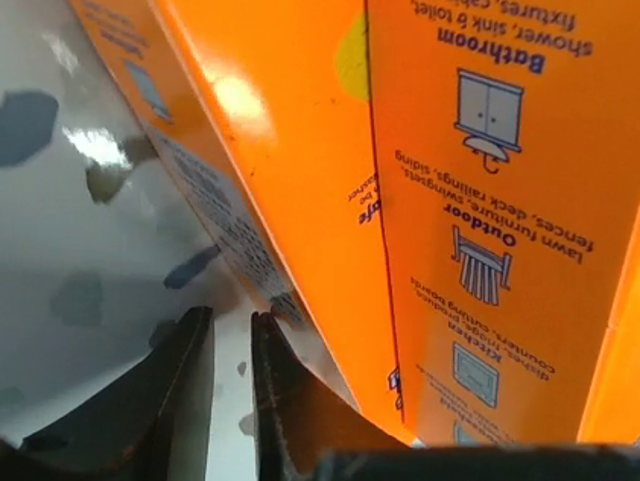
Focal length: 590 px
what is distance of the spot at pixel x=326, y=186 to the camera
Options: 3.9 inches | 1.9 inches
3.9 inches
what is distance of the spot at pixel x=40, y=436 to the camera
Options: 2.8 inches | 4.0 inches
2.8 inches
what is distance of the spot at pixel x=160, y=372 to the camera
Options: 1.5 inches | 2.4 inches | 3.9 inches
3.9 inches
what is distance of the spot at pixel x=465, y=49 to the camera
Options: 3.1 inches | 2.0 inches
3.1 inches
